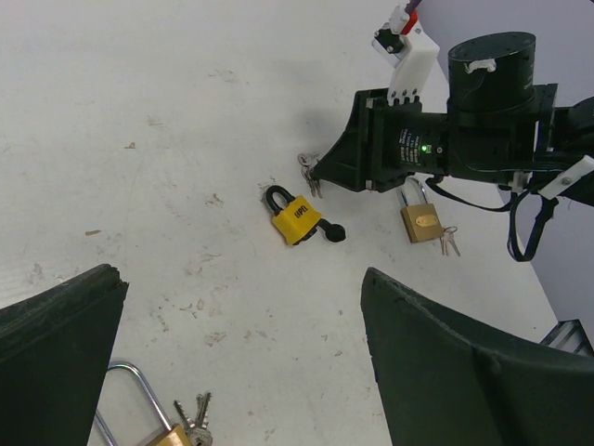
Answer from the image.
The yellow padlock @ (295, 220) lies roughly 0.274 m from the fingertips.
